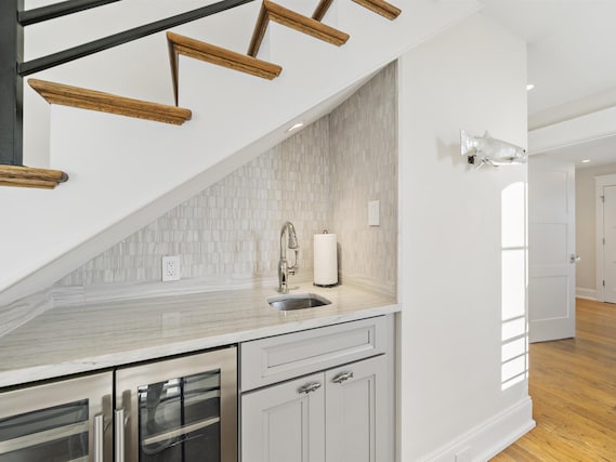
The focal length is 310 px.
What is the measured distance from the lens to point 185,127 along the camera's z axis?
91cm

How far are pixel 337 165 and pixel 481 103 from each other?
0.91 meters

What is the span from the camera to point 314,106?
3.67ft

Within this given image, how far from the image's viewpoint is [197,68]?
2.98 feet

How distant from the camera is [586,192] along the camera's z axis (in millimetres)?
5234

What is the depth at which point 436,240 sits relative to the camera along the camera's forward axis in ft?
5.08

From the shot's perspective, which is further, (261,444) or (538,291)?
(538,291)

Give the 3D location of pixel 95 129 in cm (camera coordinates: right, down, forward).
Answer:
(-54, -26, 80)

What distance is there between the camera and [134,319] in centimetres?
121

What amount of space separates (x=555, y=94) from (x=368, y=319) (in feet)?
9.67

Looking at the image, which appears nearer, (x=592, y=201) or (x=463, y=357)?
(x=463, y=357)

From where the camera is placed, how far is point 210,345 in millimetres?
1013

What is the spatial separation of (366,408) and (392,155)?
1.18m

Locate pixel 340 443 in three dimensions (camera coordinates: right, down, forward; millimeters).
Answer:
(137, 879, 1263)

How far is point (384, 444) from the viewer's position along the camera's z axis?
140cm

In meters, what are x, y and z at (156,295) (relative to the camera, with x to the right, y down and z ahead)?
(-0.77, 0.33, 1.60)

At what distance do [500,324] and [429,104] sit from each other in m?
1.36

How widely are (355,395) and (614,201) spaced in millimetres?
6089

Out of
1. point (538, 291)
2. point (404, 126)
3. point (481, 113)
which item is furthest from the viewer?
point (538, 291)

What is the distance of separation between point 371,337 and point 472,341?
0.73 m

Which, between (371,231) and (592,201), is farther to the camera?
(592,201)

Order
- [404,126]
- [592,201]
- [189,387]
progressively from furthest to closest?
[592,201], [404,126], [189,387]

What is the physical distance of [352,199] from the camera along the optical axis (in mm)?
1832
